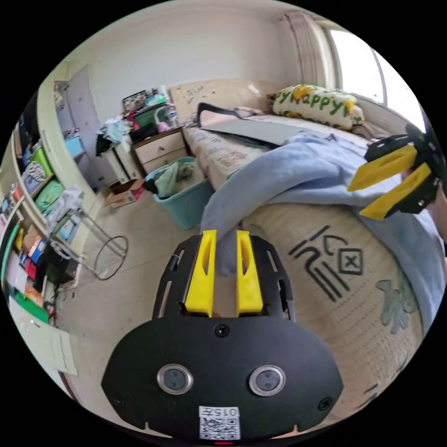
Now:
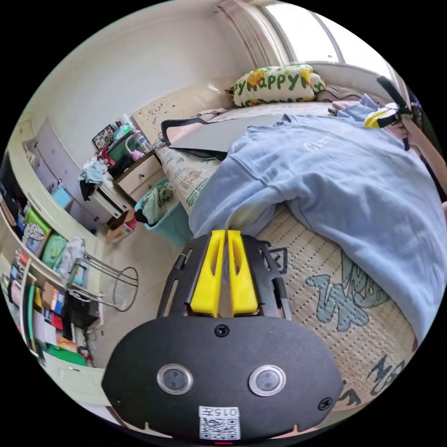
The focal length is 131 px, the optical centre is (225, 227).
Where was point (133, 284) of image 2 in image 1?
[120, 254]
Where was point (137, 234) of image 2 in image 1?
[138, 205]
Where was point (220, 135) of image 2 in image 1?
[264, 131]
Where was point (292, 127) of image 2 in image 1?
[340, 146]
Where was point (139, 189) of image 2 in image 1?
[155, 161]
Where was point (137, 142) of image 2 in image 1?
[167, 115]
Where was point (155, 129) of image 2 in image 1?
[189, 108]
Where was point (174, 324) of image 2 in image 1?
on the gripper
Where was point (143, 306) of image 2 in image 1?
[125, 281]
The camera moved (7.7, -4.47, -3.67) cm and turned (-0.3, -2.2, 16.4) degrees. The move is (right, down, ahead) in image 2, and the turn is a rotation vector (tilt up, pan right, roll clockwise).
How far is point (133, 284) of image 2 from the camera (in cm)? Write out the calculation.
Same point in image 1: (120, 254)
Lens distortion: too large to triangulate
Estimated depth ~ 77.8 cm
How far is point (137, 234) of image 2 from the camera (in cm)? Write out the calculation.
Same point in image 1: (138, 205)
Lens distortion: too large to triangulate
Estimated depth ~ 111.4 cm
